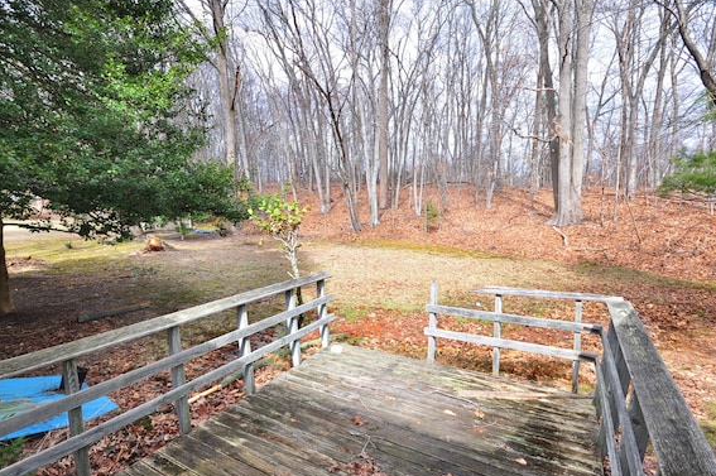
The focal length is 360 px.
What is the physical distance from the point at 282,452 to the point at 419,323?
4889mm

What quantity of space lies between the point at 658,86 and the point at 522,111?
32.0 feet

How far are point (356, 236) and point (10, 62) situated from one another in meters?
15.3

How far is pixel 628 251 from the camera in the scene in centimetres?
1275

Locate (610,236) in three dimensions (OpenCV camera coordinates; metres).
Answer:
(10.12, -0.05, 14.15)

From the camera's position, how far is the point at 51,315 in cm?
816

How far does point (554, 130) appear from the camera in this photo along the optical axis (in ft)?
50.6

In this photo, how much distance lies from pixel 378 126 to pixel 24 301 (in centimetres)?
1755

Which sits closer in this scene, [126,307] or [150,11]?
[150,11]

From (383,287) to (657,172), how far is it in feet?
97.1

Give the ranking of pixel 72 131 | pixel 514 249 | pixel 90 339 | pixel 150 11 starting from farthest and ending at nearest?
pixel 514 249, pixel 150 11, pixel 72 131, pixel 90 339

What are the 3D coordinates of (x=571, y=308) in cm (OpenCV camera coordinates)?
(493, 163, 818)

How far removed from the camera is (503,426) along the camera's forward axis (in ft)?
11.3

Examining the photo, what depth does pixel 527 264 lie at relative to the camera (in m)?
12.5

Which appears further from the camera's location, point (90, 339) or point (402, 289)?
point (402, 289)

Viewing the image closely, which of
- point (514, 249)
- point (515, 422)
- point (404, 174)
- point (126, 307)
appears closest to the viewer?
point (515, 422)

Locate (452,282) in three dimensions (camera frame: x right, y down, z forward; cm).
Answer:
(278, 129, 1042)

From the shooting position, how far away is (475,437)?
10.7ft

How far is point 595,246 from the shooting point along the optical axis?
13.6 metres

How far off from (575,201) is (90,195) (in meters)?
17.7

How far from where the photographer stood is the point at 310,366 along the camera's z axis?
15.6ft

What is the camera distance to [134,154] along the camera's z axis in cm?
595
